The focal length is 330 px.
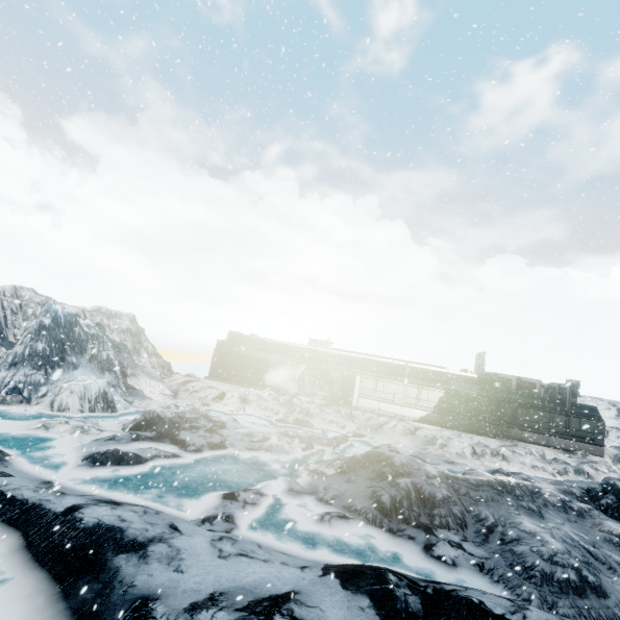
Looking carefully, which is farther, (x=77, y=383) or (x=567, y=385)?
(x=567, y=385)

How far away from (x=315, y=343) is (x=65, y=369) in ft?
72.0

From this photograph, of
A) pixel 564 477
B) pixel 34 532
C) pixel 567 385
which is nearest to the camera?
pixel 34 532

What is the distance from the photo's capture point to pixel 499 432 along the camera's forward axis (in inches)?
1005

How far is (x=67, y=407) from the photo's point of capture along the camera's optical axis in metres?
16.9

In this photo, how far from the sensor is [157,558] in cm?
695

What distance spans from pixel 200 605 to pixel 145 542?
7.53 feet

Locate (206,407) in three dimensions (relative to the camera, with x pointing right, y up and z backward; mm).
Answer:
(-7159, -6897, -23472)

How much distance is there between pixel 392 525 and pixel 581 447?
884 inches

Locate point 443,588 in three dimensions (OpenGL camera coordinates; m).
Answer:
(2.75, -5.74, -6.83)

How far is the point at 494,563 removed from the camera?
9035mm

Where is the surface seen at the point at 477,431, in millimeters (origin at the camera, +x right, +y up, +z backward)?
(13186, -9647, -25916)

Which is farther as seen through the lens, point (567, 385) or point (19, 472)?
point (567, 385)

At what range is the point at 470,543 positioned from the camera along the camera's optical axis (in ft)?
32.0

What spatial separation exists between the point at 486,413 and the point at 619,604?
19042 millimetres

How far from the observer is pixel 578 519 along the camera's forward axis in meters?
11.8

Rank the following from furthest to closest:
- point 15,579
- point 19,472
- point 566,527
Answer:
point 566,527, point 19,472, point 15,579

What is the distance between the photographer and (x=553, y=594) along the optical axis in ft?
26.2

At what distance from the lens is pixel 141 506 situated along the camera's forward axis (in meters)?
9.13

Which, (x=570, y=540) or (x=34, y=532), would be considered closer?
(x=34, y=532)

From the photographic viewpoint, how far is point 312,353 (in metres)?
32.5

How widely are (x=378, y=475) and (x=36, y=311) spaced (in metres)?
25.0

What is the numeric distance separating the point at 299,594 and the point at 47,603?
4.35 meters
